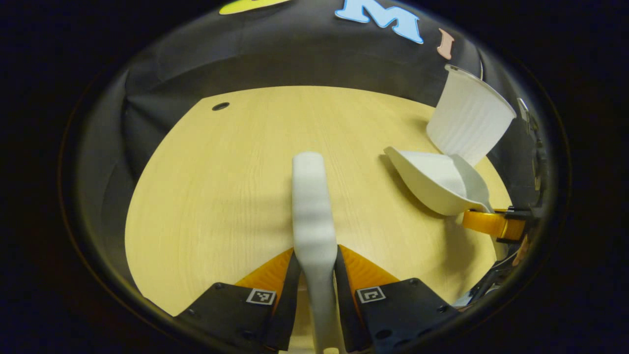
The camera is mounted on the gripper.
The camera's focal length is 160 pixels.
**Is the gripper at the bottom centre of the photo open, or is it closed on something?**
Closed on an object

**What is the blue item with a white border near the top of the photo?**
It is a decorative letter M.

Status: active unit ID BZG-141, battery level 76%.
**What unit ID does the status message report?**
BZG-141

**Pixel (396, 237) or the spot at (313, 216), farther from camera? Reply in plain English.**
Depth comparison of pixel (396, 237) and the spot at (313, 216): the farther is pixel (396, 237).

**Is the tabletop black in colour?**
No, the tabletop is a pale yellowish wood colour.

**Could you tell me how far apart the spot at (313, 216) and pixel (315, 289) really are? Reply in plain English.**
Between the spot at (313, 216) and pixel (315, 289), the distance is 0.070m.

